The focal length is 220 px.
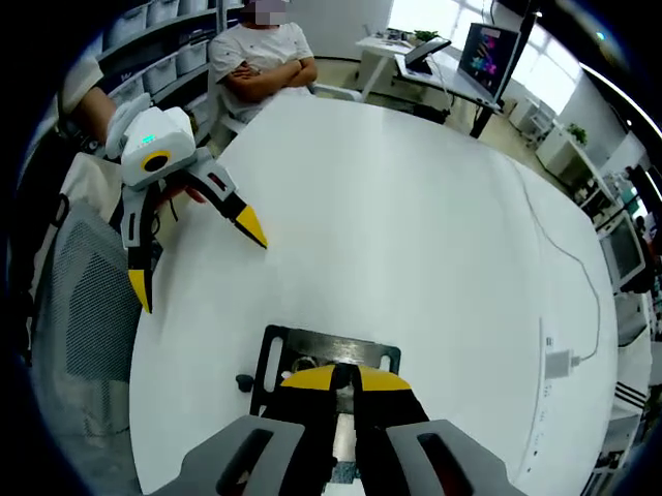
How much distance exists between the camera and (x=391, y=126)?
1.255ft

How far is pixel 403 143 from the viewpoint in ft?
1.18

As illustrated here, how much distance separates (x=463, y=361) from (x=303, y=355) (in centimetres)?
18.2

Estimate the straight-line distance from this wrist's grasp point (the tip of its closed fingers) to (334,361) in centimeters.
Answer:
3.9

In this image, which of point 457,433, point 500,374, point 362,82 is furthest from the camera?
point 362,82

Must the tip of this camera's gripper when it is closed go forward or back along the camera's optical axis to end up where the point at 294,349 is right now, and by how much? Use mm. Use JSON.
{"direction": "forward", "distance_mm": 35}

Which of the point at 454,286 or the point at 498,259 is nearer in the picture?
the point at 454,286

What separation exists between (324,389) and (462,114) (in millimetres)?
2386

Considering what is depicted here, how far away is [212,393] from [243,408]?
0.04m

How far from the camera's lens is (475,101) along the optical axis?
0.36 meters

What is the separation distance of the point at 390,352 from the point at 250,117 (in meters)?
0.86

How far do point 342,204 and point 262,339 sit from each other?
191mm

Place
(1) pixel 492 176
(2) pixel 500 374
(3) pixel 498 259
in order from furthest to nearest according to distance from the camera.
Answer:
1. (1) pixel 492 176
2. (3) pixel 498 259
3. (2) pixel 500 374

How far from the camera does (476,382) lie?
19.7cm

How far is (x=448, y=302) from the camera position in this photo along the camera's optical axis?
0.777 ft

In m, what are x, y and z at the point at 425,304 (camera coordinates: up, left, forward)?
(-0.046, -0.094, 0.233)

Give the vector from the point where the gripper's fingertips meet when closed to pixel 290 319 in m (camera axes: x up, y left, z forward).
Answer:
(0.005, 0.057, 0.087)

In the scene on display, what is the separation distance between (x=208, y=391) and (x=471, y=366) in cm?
29.4

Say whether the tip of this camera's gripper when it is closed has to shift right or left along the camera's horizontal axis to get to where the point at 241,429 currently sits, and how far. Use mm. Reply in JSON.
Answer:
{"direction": "left", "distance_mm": 35}

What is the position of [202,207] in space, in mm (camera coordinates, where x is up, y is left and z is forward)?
(80, 200, 259)

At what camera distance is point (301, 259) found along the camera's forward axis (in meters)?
0.24

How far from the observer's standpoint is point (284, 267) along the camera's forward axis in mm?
235

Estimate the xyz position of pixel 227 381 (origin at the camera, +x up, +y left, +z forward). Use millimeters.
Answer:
(-121, 118, 178)

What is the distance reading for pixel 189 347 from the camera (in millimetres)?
185

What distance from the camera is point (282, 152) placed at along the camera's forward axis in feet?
1.03

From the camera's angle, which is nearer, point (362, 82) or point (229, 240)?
point (229, 240)

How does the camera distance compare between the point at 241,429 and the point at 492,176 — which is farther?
the point at 492,176
